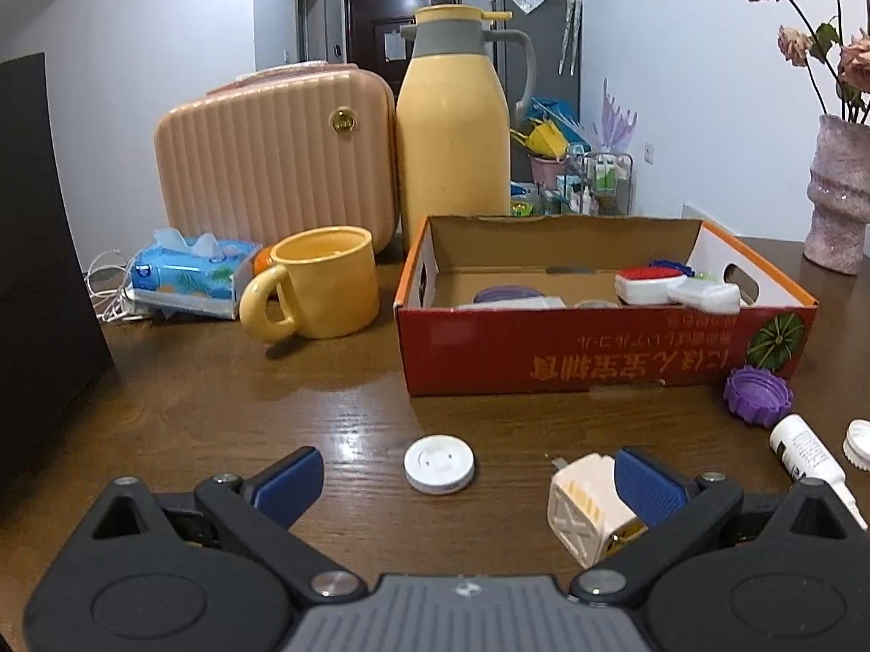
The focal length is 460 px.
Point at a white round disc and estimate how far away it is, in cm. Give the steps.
Pixel: (439, 464)
Edge pixels: (404, 465), (474, 465)
Size in the image = 474 − 404 = 70 px
Real size ≈ 4.0 cm
Distance from the camera = focal length × real size / size in the image = 460 × 4.0 / 70 = 26.3 cm
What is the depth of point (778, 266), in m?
0.552
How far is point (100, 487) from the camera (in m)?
0.229
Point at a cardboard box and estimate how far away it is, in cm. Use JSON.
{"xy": [453, 351], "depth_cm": 30.0}
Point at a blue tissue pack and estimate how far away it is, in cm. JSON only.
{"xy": [167, 279], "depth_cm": 39.9}
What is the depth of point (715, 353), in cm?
30.4
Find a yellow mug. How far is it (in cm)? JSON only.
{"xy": [324, 271], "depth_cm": 36.4}
